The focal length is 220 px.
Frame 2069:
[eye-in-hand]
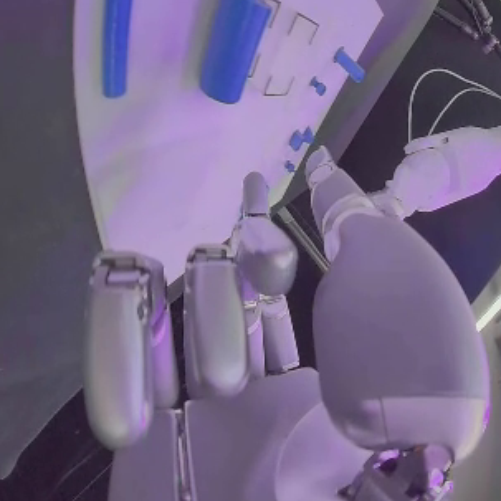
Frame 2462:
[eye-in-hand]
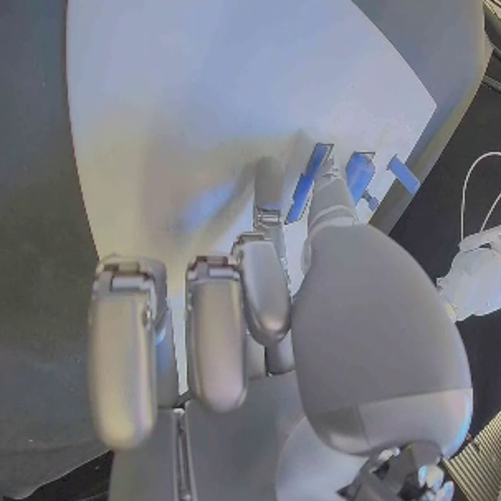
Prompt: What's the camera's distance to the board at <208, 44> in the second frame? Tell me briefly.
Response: I'd say 66 millimeters.

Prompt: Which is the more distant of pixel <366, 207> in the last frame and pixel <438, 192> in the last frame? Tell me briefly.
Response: Pixel <438, 192> in the last frame, I'd say.

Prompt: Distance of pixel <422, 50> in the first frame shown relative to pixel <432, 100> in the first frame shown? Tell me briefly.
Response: About 135 millimeters apart.

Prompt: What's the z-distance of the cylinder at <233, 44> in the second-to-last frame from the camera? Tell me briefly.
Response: I'd estimate 114 millimeters.

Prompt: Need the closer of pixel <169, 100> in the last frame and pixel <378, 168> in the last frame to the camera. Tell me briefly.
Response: Pixel <169, 100> in the last frame, it seems.

